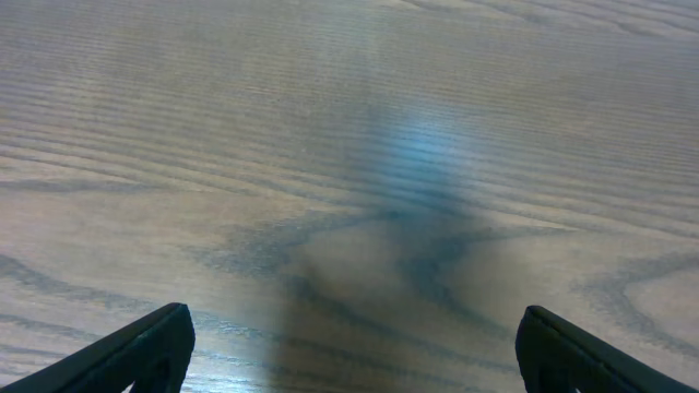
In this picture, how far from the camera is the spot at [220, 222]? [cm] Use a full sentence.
The camera sees the spot at [220, 222] at a depth of 20.6 cm.
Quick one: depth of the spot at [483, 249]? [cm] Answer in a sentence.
The camera's distance to the spot at [483, 249] comes out to 20.8 cm.
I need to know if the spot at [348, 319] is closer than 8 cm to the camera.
No
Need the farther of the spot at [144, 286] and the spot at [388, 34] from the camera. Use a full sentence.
Comparing the spot at [388, 34] and the spot at [144, 286], the more distant object is the spot at [388, 34].
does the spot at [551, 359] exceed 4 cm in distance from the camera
Yes
